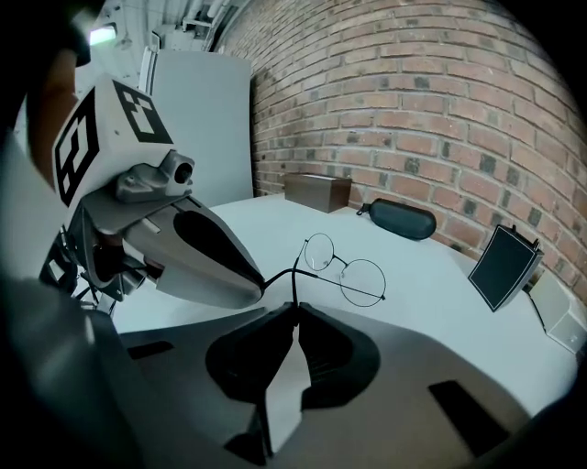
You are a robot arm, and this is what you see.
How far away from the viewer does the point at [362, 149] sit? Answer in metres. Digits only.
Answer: 0.362
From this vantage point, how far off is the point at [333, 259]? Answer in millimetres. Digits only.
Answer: 224
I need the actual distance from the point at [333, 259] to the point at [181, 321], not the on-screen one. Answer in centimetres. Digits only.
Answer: 23.7
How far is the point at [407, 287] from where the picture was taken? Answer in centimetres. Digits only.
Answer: 16.5
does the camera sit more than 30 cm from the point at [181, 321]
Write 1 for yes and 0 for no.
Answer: 0
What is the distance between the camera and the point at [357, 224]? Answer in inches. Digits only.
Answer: 13.3
